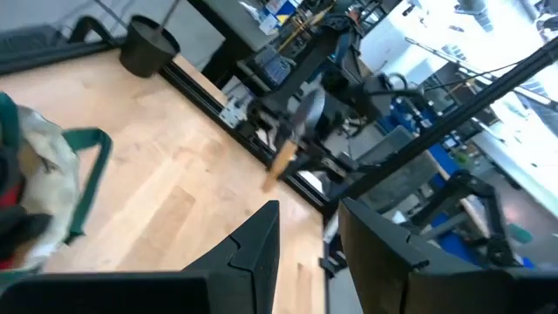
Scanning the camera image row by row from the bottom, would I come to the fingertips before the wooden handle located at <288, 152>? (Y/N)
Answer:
Y
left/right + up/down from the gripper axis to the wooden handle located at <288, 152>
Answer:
left by 0.1 cm, then down by 7.8 cm
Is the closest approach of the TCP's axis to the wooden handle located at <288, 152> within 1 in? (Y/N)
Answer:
N
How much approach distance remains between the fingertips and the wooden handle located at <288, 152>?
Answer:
30.4 cm
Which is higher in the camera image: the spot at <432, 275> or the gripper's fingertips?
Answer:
the gripper's fingertips
